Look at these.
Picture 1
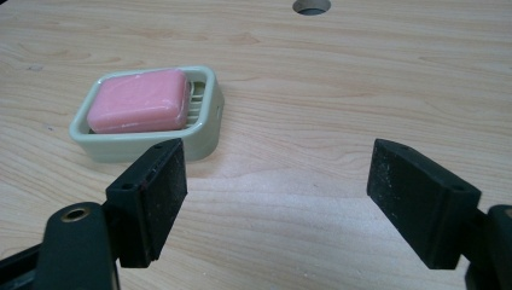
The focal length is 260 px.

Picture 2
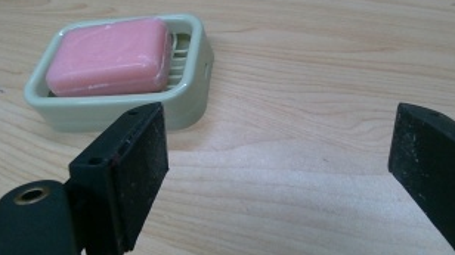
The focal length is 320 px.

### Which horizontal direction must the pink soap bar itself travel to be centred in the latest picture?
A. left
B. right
B. right

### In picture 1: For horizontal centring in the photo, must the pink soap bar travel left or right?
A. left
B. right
B. right

